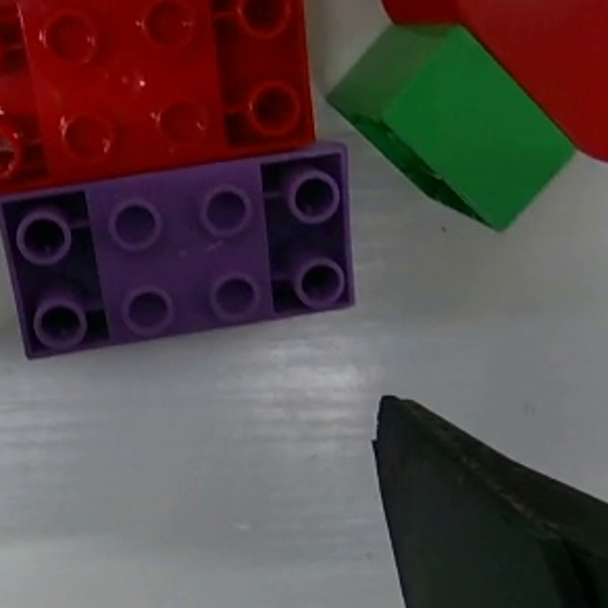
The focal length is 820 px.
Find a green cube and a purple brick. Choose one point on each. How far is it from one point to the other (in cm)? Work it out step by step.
Green cube: pixel (448, 123), depth ≈ 13.4 cm
Purple brick: pixel (178, 248), depth ≈ 14.8 cm
Difference in the image plane ≈ 4.9 cm
Depth difference = 14.8 - 13.4 = 1.4 cm
Distance = √(difference in the image plane² + depth difference²) = √(4.9² + 1.4²) = 5.1 cm
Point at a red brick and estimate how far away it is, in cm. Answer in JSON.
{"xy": [123, 71], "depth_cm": 13.7}
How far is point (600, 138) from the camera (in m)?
0.138
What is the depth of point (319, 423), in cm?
18.7
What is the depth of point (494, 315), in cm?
18.3
